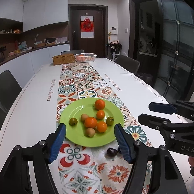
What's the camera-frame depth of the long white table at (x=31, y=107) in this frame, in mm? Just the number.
358
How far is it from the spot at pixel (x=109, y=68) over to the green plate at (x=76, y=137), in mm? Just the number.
713
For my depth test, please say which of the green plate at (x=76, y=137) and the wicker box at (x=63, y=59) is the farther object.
wicker box
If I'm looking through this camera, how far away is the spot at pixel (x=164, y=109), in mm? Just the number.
139
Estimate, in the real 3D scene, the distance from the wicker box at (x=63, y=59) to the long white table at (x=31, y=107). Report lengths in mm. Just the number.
763
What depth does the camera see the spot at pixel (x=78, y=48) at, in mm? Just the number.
2161
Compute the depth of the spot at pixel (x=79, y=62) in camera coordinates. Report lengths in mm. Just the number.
994
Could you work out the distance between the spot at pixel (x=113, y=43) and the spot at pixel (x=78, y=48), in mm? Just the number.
907
